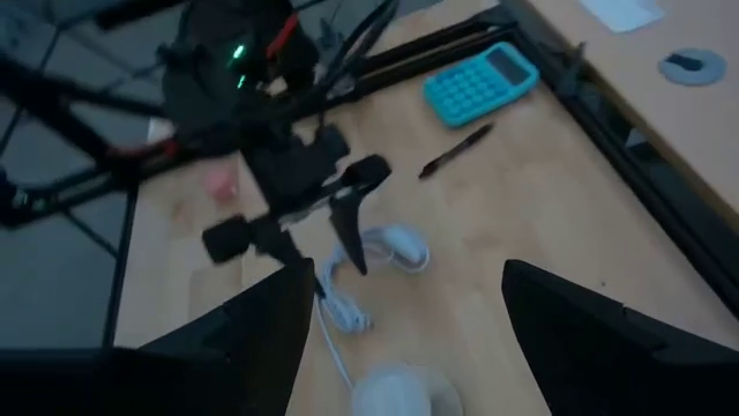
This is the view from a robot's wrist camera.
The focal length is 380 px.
- need distance the surface at (497,224) to the pen at (458,150)
A. 25 cm
B. 13 cm
- B.
- which is nearer, the bulb at (393,392) or the surface at (547,298)
A. the surface at (547,298)
B. the bulb at (393,392)
- A.
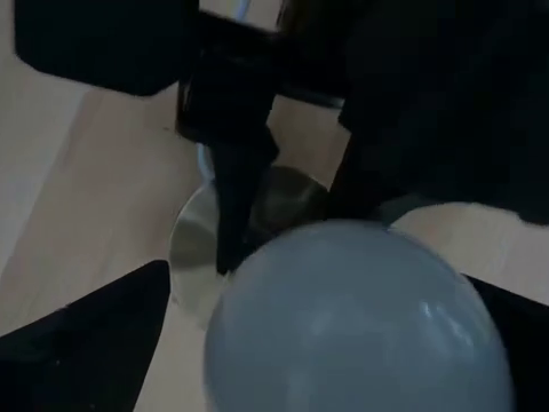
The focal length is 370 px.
- need distance the surface at (273,205) to the surface at (151,255)
A. 11 cm
B. 3 cm
C. 5 cm
D. 7 cm
- D.
- which is nearer, the surface at (126,71) or the surface at (466,263)
A. the surface at (466,263)
B. the surface at (126,71)
- B.
